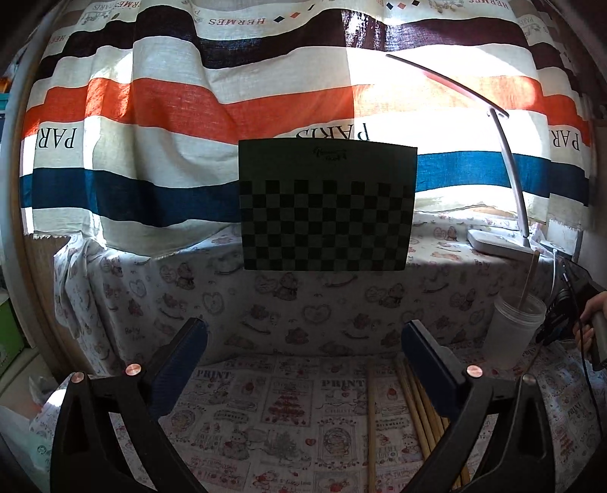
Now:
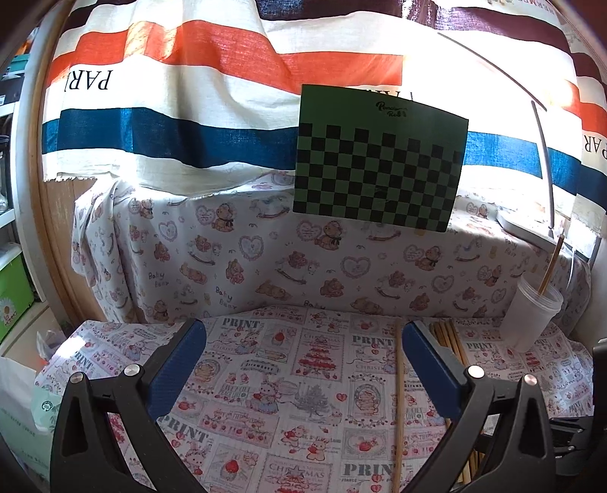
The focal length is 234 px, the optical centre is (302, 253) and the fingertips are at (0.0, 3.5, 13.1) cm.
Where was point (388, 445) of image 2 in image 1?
[360, 484]
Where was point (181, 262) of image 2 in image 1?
[154, 318]
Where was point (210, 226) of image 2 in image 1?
[174, 285]
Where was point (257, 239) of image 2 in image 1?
[217, 295]
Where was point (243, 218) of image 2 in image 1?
[202, 276]
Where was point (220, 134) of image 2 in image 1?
[173, 194]
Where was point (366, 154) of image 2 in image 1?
[308, 205]
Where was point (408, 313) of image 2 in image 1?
[380, 350]
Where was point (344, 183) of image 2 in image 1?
[290, 237]
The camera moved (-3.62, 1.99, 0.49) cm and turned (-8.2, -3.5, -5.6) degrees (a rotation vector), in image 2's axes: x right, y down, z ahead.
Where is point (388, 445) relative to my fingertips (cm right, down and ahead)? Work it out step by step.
Match in image 1: (360, 484)
Lens distortion: too large to triangulate
Depth ~ 14.5 cm
Right of the camera ~ 7.7 cm
Down from the camera ~ 17.2 cm
From the fingertips = (right, down, depth) - fingertips = (7.7, 17.2, 14.5) - (0.0, 3.5, 13.1) = (7.7, 13.7, 1.4) cm
Between the fingers? no
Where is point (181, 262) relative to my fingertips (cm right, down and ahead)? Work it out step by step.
Match in image 1: (154, 318)
Lens distortion: too large to triangulate
Depth ~ 31.5 cm
Right of the camera ~ -17.9 cm
Down from the camera ~ 1.4 cm
From the fingertips = (right, down, depth) - fingertips = (-17.9, 1.4, 31.5) - (0.0, 3.5, 13.1) = (-17.9, -2.1, 18.4) cm
Between the fingers? no
